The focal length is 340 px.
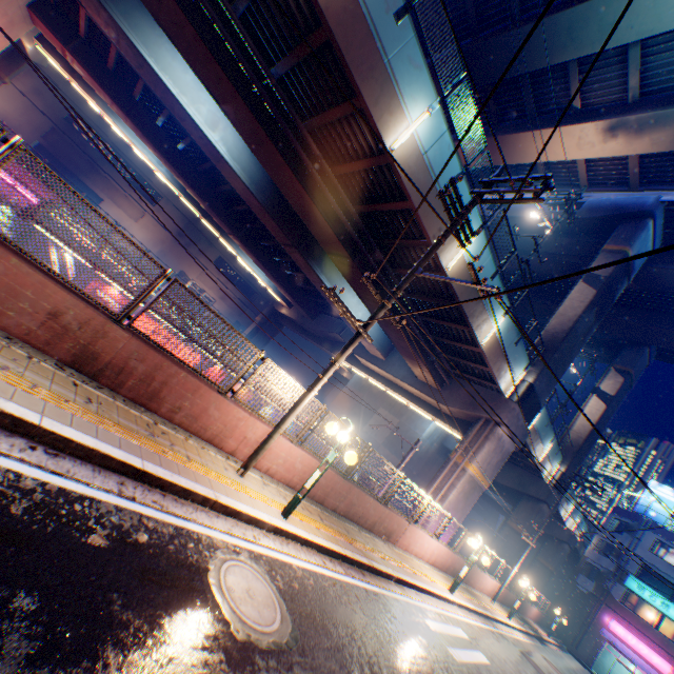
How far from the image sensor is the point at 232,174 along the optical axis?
16.9 metres

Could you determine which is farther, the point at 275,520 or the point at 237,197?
the point at 237,197

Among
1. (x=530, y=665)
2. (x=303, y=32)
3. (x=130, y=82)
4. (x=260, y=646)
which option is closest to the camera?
(x=260, y=646)

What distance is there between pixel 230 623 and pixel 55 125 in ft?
162

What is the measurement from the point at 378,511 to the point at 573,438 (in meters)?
25.4

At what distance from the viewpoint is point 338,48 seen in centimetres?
868

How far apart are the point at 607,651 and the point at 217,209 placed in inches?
2234

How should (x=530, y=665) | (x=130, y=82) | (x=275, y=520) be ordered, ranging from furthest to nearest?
(x=130, y=82) > (x=530, y=665) > (x=275, y=520)

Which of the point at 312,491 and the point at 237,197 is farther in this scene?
the point at 237,197

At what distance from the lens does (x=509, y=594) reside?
23.5 metres

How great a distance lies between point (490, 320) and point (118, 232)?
605 inches

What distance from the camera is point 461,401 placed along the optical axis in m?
20.3

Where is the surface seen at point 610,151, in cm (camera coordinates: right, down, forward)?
(1521, -1034, 1875)

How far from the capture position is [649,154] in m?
19.0

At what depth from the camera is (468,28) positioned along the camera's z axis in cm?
2034

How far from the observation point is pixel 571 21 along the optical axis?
1577 cm

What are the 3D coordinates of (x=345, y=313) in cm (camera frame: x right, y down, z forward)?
(20, -52, 741)

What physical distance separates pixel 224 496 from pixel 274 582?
1.56 m

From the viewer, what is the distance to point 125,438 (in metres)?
5.03

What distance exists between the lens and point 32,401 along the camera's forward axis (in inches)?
163

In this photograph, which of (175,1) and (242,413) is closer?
(242,413)

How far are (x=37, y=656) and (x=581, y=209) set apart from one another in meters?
31.7

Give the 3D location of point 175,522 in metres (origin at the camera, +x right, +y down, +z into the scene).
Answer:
(-2.20, 2.53, 4.59)
